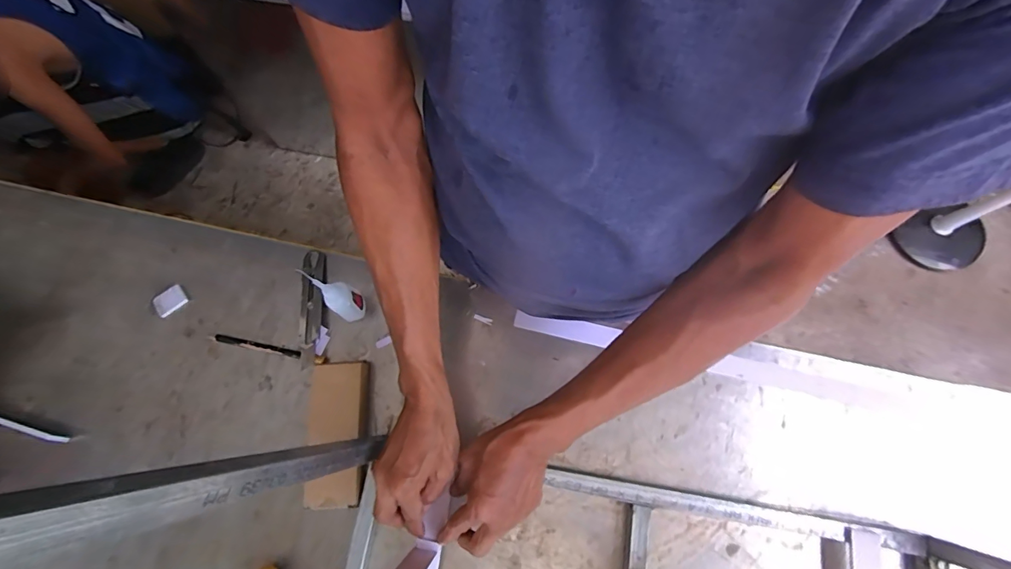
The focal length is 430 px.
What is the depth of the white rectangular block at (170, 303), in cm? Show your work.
Edges: (154, 310), (184, 291)
True span across the view ≈ 4.7 cm
Span in pixels = √((184 - 154)² + (310 - 291)²) = 36 px
Depth = focal length × true span / span in pixels = 430 × 4.7 / 36 = 56.1 cm
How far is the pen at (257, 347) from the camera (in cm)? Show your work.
Edges: (213, 337), (301, 355)
True span across the view ≈ 11.3 cm
Span in pixels = √((301 - 213)² + (355 - 337)²) = 90 px
Depth = focal length × true span / span in pixels = 430 × 11.3 / 90 = 54.0 cm
